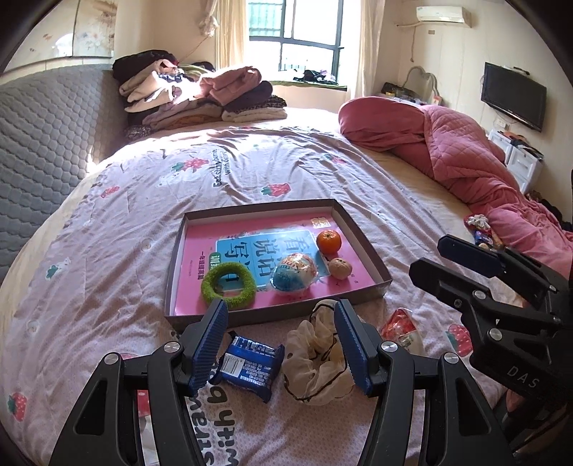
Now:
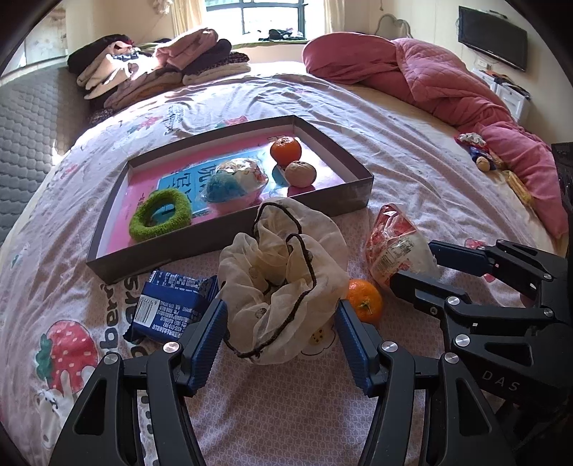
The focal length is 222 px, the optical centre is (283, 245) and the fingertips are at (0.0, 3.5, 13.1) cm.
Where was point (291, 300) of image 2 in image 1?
[330, 370]
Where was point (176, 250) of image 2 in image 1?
[247, 319]
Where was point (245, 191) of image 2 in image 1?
[304, 285]
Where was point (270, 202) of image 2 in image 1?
[327, 305]
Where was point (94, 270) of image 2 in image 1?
[169, 321]
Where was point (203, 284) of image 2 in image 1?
[277, 351]
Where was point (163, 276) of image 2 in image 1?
[245, 342]
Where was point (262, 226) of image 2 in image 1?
[319, 321]
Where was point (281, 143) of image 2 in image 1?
[327, 237]
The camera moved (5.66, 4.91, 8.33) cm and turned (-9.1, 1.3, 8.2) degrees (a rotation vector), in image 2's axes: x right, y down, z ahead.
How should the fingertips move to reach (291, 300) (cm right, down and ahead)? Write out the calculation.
In image 1: (330, 370)
Lens distortion: too large to triangulate
Depth ≈ 11.2 cm
Right of the camera = (x - centre x) * depth / focal length = (291 - 283) * 11.2 / 222 = 0.4 cm
Down from the camera = (y - centre y) * depth / focal length = (300 - 245) * 11.2 / 222 = 2.8 cm
Offset = (right, down, depth) - fingertips = (0.4, 2.8, 11.2) - (0.0, 3.5, 13.1) = (0.4, -0.7, -1.9) cm
Between the fingers? maybe
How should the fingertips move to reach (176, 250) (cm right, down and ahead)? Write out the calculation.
In image 1: (247, 319)
Lens distortion: too large to triangulate
Depth ≈ 17.8 cm
Right of the camera ≈ -9.3 cm
Down from the camera ≈ 0.4 cm
Offset = (right, down, depth) - fingertips = (-9.3, 0.4, 17.8) - (0.0, 3.5, 13.1) = (-9.3, -3.1, 4.7) cm
Between the fingers? no
